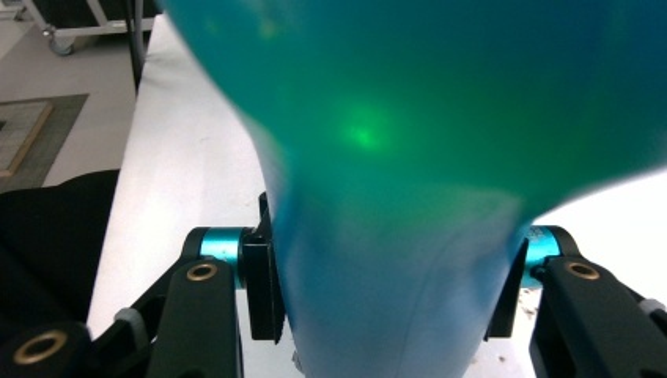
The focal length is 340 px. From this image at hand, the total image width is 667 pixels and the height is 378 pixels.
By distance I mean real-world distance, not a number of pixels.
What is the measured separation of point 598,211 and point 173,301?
260 millimetres

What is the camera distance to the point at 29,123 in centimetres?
144.4

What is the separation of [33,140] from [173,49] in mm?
1456

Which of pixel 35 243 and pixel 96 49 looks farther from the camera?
pixel 96 49

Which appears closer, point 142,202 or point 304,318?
point 304,318

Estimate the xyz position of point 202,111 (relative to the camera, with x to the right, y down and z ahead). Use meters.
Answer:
(-0.116, -0.069, 0.303)

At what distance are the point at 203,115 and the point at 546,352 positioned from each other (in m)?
0.294

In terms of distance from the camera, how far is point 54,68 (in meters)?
1.797

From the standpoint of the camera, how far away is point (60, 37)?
76.04 inches

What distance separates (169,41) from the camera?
40.0 cm

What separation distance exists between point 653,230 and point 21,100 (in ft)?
7.271

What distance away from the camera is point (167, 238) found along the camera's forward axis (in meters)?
0.213

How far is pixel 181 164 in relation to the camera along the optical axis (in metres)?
0.257

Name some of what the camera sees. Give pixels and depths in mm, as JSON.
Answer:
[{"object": "bottle", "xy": [394, 237], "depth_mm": 52}]

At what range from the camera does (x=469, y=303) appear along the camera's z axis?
2.62 inches

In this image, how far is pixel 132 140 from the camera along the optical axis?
277 mm

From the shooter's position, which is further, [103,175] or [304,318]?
[103,175]

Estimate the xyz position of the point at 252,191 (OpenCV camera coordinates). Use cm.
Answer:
(-5.6, 0.2, 23.8)
